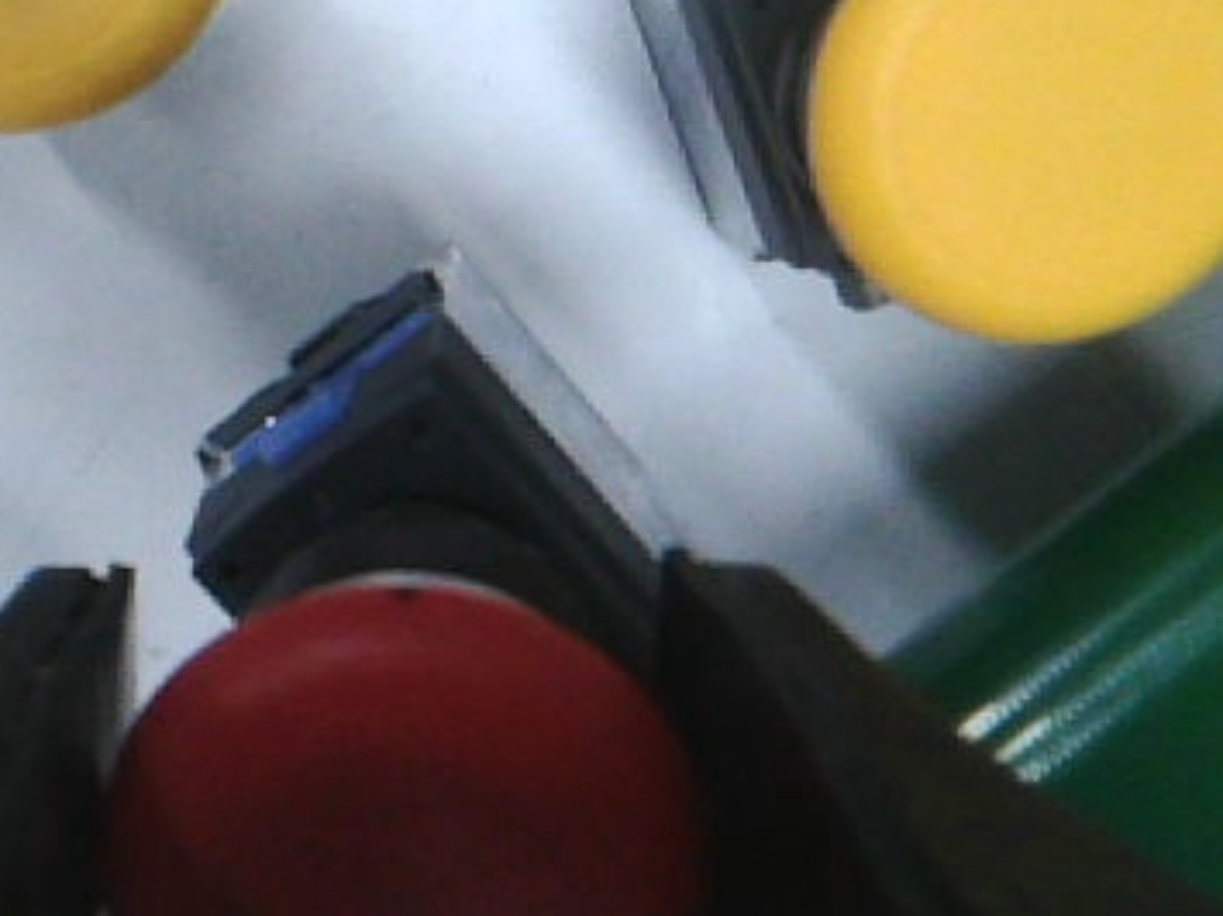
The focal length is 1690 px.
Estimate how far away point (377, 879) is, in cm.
10.0
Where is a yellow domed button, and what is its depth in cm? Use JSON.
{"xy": [1052, 84], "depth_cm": 13.3}
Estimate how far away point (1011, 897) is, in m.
0.076
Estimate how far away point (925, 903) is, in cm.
7.8
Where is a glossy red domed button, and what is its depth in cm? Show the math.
Pixel: (408, 835)
Opposite edges: (108, 857), (701, 857)
Apparent size = 701 - 108 = 593 px
Real size ≈ 3.6 cm
Depth = focal length · real size / apparent size = 1690 · 3.6 / 593 = 10.3 cm
